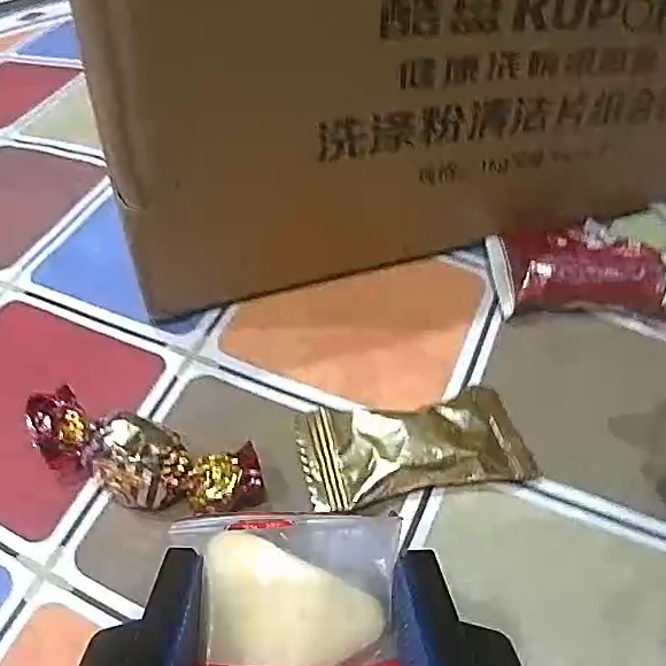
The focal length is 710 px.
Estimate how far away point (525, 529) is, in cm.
16.5
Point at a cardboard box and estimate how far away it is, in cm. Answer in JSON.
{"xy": [386, 12], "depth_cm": 14.7}
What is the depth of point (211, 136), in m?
0.161
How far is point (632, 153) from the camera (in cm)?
21.1
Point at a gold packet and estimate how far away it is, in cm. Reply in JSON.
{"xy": [361, 458], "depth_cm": 16.9}
